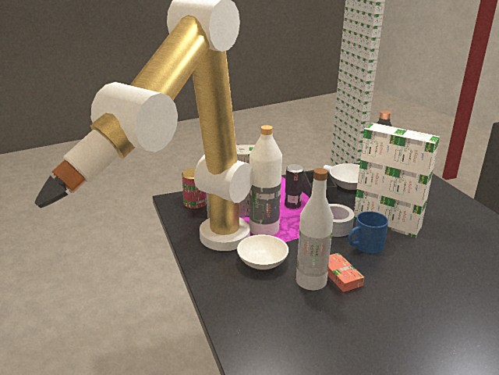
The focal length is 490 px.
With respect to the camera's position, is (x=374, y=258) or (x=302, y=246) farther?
(x=374, y=258)

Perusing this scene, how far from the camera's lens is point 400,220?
4.538ft

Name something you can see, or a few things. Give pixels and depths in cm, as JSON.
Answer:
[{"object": "bottle", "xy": [265, 185], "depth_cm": 129.9}, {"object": "can", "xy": [191, 191], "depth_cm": 147.8}]

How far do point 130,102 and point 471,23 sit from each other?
460.1 cm

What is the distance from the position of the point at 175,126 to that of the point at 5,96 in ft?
11.654

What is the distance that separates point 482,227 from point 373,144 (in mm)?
429

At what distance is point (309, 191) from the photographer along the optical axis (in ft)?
5.118

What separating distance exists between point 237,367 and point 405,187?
0.686 m

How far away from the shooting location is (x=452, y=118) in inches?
195.03

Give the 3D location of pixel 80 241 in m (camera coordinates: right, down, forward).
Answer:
(-1.021, 0.328, 2.935)

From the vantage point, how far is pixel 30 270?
8.800 feet

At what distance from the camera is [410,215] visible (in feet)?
4.460

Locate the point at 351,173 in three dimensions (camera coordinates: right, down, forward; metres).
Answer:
(0.356, -0.050, 1.699)

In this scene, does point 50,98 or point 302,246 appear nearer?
point 302,246

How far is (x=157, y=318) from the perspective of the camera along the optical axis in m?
2.363

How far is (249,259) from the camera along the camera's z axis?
4.172 ft

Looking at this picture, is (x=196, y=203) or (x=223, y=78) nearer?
(x=223, y=78)

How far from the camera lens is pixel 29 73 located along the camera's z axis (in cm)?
391.9
